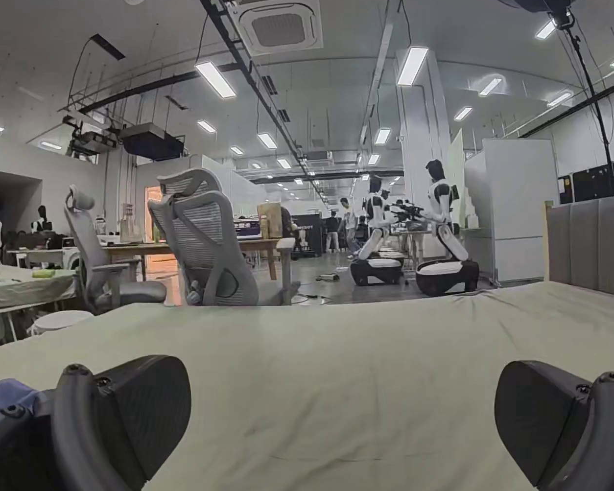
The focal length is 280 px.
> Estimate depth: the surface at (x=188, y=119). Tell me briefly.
Its depth is about 23.2 ft.
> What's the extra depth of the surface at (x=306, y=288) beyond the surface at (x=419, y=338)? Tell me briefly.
Roughly 10.6 ft.
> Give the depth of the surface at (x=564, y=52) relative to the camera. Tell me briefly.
It's about 12.1 ft away.
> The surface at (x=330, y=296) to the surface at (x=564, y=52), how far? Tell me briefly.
About 26.6 ft.
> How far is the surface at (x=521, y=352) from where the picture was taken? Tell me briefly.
Estimated at 1.5 ft.
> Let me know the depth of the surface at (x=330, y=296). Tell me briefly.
Maybe 10.9 ft.
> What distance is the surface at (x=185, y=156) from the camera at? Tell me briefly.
That's 22.7 ft.
